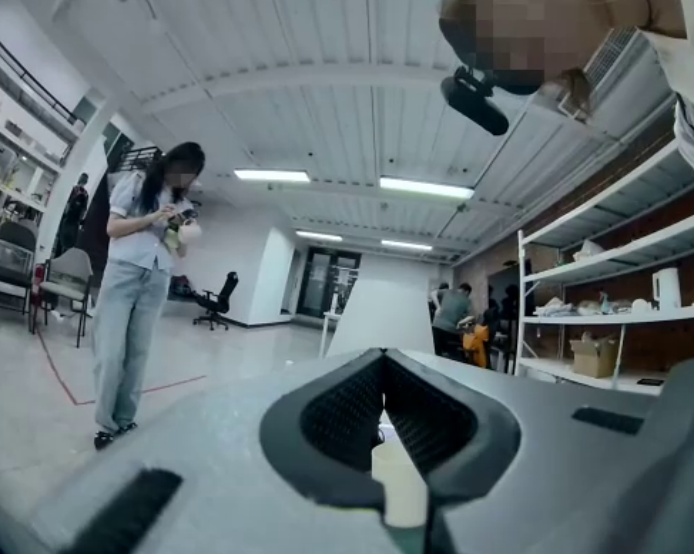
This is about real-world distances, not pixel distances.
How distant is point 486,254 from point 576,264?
314.8 cm

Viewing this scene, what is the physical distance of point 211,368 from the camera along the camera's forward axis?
2.499 meters

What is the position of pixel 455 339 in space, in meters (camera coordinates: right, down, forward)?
(1.485, 0.923, 2.771)

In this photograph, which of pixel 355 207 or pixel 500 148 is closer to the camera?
pixel 500 148

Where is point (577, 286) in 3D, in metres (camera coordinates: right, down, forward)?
(2.526, 0.218, 1.606)

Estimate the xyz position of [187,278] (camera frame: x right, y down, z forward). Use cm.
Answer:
(-415.6, 14.5, 513.2)

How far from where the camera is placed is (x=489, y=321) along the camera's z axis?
243.7cm

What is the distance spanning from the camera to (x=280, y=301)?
6236 mm

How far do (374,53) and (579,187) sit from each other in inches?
110.68

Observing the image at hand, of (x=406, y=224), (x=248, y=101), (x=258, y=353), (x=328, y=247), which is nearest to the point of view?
(x=248, y=101)

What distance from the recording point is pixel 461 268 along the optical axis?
17.476 feet

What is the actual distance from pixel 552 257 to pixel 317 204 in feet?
14.895

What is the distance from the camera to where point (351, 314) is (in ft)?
1.250

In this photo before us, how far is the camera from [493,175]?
2.429m

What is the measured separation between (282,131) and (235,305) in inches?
159.45

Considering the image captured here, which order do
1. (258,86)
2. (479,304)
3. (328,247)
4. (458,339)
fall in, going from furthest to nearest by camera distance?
(328,247), (479,304), (458,339), (258,86)

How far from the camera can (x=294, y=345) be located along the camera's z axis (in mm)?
4239

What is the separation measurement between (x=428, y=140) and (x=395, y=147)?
0.450m

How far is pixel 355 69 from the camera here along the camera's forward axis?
137.5 cm

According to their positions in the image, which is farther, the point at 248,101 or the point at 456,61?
the point at 248,101

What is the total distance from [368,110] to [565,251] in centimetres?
292.1

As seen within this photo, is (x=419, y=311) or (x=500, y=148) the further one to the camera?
(x=500, y=148)

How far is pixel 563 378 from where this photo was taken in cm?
118.2
